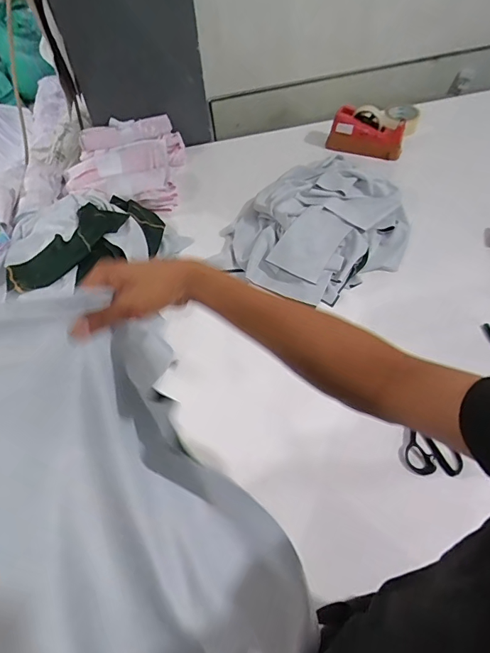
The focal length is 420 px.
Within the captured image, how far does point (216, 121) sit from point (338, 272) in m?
0.83

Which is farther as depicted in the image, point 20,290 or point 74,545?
point 20,290

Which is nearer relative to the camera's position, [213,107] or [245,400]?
[245,400]

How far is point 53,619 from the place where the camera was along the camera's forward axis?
1.058ft

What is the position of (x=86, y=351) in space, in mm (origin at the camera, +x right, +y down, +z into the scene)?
(-156, 25, 415)

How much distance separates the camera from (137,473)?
0.41m

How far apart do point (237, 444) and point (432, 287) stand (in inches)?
42.07

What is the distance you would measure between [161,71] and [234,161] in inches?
11.78

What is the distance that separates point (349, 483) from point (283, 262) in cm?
45.0

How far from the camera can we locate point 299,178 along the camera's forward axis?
1063 millimetres

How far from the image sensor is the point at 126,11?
3.354 feet

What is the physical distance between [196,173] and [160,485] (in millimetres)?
992

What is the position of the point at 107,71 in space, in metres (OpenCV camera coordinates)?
(-0.369, -0.685, 1.133)

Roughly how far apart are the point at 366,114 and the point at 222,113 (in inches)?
19.30

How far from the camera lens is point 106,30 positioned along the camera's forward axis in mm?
1055

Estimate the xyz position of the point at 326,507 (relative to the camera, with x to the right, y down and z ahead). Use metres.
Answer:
(0.126, 0.282, 0.655)

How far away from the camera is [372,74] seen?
1.53 m

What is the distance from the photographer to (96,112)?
115.8 centimetres

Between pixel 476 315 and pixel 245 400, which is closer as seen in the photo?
pixel 245 400

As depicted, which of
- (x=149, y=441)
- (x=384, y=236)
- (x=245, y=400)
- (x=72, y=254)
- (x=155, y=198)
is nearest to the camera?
(x=149, y=441)

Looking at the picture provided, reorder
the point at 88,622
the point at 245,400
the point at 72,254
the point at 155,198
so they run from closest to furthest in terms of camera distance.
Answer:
the point at 88,622, the point at 245,400, the point at 72,254, the point at 155,198

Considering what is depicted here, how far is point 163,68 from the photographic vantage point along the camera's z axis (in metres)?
1.13

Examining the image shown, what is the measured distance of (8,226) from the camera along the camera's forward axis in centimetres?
99.7
